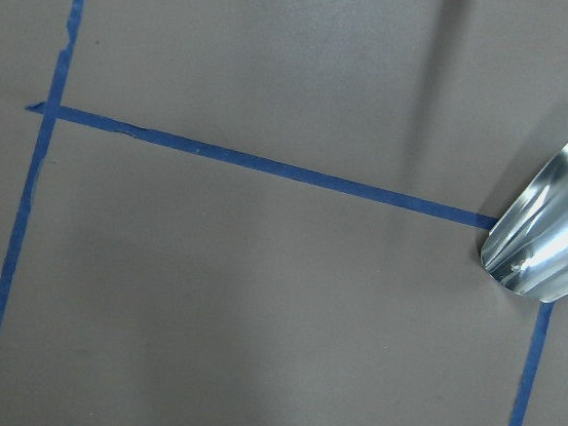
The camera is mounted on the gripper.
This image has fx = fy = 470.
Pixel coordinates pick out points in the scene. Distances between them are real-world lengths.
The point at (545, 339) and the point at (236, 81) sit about 31.0 cm from each other.
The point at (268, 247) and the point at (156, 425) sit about 16.0 cm from each other.
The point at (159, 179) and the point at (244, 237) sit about 7.8 cm from each other.
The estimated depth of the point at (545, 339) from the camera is 36.5 cm.
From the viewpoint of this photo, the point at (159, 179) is 36.0 cm away.
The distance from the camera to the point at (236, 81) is 36.2 cm.
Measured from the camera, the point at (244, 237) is 36.1 cm away.
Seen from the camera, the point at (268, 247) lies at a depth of 36.2 cm.
